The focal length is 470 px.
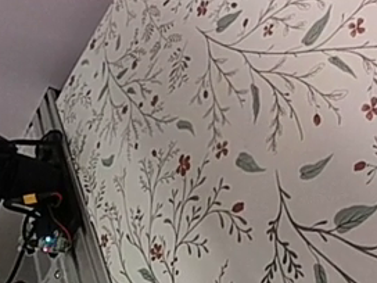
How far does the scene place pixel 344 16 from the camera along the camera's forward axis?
1.026 feet

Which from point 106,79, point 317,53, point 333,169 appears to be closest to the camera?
point 333,169

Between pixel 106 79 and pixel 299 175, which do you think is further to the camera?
pixel 106 79

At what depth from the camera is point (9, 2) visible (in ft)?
2.133

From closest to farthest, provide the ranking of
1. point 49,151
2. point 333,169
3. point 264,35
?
1. point 333,169
2. point 264,35
3. point 49,151

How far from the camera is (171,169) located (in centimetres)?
41.4

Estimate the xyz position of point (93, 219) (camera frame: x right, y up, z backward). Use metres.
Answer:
(-0.102, -0.084, -0.497)

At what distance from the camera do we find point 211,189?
365 millimetres

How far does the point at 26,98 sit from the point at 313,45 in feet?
1.801

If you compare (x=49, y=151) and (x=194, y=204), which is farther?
(x=49, y=151)

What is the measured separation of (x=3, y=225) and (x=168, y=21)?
1.448 feet

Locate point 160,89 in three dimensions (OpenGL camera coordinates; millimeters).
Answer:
(-28, 52, -475)

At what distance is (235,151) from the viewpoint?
359mm

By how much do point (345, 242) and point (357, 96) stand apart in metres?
0.090

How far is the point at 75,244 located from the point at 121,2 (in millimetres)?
331

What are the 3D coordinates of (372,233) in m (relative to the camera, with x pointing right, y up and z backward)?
(0.103, -0.049, -0.248)

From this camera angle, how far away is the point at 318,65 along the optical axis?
0.320m

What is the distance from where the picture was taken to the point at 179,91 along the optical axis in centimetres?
44.6

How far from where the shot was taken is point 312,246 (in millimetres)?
275

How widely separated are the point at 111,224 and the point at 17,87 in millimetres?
376

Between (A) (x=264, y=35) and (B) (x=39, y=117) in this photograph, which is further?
(B) (x=39, y=117)

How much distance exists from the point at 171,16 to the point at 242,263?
29.7cm

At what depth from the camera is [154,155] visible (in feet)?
1.458
